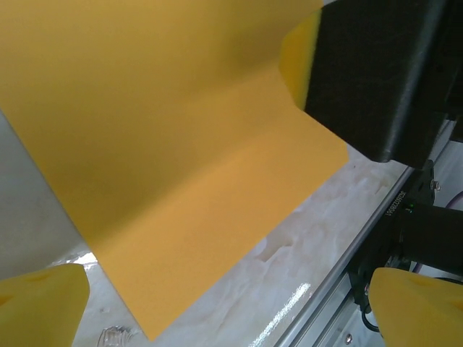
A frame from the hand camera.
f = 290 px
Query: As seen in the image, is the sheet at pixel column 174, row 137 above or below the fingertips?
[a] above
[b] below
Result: a
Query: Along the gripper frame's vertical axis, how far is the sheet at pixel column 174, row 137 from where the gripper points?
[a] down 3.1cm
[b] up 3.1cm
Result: b
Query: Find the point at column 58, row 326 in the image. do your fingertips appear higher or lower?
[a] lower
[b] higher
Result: b
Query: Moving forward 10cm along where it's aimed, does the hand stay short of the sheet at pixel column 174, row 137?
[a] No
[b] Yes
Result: a
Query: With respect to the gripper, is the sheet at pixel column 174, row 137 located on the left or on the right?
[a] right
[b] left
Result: b
